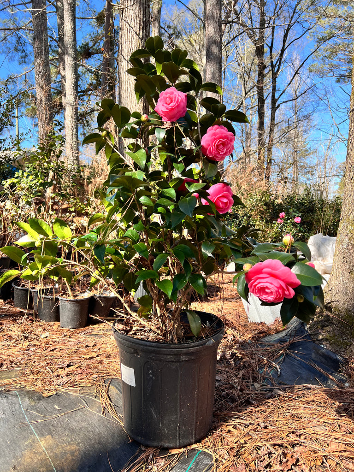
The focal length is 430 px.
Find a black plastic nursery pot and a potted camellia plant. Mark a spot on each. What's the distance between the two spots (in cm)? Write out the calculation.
Black plastic nursery pot: pixel (168, 387), depth ≈ 111.2 cm
Potted camellia plant: pixel (176, 243), depth ≈ 113.6 cm
Difference in the image plane ≈ 37.2 cm
Depth difference = 113.6 − 111.2 = 2.4 cm
Total distance = √(difference in the image plane² + depth difference²) = √(37.2² + 2.4²) = 37.3 cm
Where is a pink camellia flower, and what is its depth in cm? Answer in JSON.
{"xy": [271, 281], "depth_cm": 78.2}
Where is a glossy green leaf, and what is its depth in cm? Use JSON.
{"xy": [307, 274], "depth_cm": 82.1}
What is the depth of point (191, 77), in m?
1.11
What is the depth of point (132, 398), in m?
1.16
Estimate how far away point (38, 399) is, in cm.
130.4
